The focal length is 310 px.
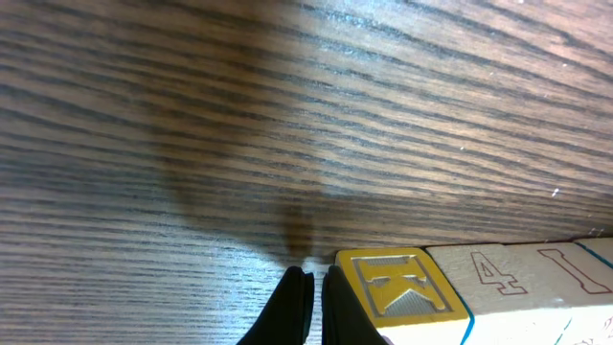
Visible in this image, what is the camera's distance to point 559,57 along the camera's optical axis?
8.3 cm

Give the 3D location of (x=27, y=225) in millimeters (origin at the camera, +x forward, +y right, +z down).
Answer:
(82, -75, 14)

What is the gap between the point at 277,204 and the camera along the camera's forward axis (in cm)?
9.1

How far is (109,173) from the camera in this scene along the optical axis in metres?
0.079

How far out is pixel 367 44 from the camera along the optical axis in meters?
0.075

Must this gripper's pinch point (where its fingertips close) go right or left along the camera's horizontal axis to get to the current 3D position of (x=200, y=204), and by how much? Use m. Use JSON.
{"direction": "left", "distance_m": 0.029}

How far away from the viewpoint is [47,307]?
95 millimetres

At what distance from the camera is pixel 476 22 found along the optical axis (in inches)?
2.99

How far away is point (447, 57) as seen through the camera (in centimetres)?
7.9

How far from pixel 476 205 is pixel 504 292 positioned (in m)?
0.027

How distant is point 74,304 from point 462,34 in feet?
0.445

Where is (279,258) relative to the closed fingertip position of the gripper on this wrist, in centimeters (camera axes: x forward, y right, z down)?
(0.4, -0.8, -0.7)

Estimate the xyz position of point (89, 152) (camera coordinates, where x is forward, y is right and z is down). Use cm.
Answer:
(7.6, -5.4, -0.5)

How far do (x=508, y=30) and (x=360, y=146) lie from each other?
0.153 ft

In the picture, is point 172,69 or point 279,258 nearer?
point 172,69

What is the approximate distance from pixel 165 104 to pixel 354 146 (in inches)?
1.94

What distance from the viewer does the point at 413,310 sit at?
0.272 feet

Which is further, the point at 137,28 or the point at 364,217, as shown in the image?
the point at 364,217

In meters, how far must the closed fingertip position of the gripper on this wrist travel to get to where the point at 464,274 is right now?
0.049

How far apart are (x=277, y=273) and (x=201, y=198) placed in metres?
0.036

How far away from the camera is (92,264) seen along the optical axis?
0.297ft

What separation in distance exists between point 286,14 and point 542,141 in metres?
0.084

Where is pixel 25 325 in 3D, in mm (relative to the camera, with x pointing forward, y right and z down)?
(97, -88, 48)

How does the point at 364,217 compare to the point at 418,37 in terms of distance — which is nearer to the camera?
the point at 418,37

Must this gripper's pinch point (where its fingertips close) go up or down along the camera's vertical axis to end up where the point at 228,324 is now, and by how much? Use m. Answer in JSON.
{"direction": "down", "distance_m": 0.020}
